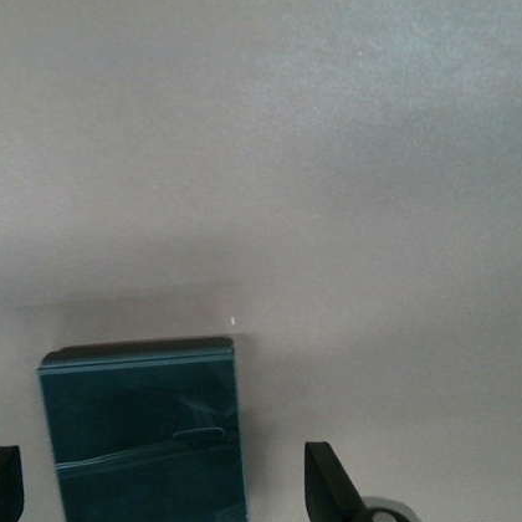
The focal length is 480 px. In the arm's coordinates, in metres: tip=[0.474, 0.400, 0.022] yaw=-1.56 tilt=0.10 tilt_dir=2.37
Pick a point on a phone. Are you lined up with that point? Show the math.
Phone: pixel (148, 445)
Spot straight below the gripper: (167, 434)
Offset right in the picture ≈ -0.007 m
Offset up in the picture ≈ -0.005 m
Picture right, in the arm's axes = (cos(yaw), sin(yaw)) = (cos(-1.56), sin(-1.56)) = (0.011, -1.000)
Picture up, in the arm's axes = (-sin(yaw), cos(yaw)) = (1.000, 0.011)
Move = offset right × picture right + offset up × picture up = -0.007 × (0.011, -1.000) + (-0.005) × (1.000, 0.011) = (-0.005, 0.007) m
Goal = tip + move = (0.474, 0.400) + (-0.005, 0.007) = (0.469, 0.407) m
Distance to move = √((-0.005)² + 0.007²) = 0.009 m
Lined up (within 0.02 m)? 0.009 < 0.02, so yes
